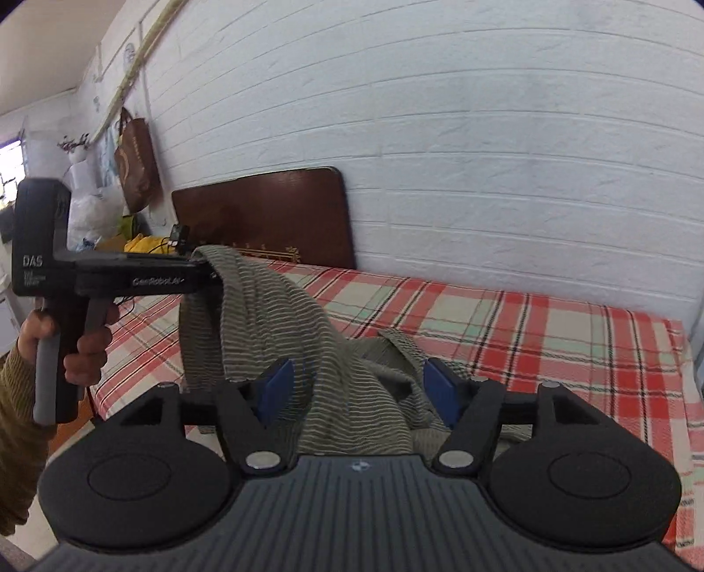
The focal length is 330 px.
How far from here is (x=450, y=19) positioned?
0.412m

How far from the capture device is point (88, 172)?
1.515m

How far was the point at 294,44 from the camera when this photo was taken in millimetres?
580

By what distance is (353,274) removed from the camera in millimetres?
734

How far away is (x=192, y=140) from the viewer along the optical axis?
2.990 ft

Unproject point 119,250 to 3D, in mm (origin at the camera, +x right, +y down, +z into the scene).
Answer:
(-1146, -182, 1250)

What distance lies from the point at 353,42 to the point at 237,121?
1.351 ft

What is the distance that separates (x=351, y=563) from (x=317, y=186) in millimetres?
748

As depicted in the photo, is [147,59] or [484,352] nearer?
[484,352]

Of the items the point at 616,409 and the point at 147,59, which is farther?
the point at 147,59

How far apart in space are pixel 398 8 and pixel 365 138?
285 millimetres

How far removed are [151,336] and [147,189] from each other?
2.368 ft

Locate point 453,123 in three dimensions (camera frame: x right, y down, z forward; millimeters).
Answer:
(164, -293, 516)

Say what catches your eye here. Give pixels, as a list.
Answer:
- grey-green striped garment (281, 334)

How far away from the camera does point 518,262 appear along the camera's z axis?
57.2 centimetres

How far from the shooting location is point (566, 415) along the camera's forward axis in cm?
7.3

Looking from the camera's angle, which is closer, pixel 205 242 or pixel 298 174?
pixel 298 174

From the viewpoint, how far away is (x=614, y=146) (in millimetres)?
377
